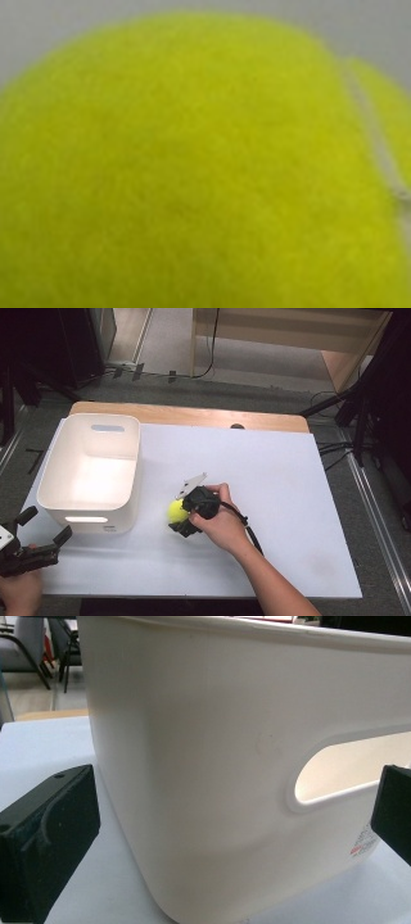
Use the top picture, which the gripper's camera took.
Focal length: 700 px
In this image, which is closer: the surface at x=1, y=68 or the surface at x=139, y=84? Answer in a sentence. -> Of the two, the surface at x=1, y=68 and the surface at x=139, y=84, the one nearest the camera is the surface at x=139, y=84.
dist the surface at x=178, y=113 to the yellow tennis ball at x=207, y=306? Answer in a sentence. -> Measured in 3D, the distance from the surface at x=178, y=113 to the yellow tennis ball at x=207, y=306 is 0.018 m.
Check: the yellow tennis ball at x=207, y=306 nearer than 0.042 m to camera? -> nope
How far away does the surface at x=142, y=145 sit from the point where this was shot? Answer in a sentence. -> The camera sees the surface at x=142, y=145 at a depth of 0.064 m.
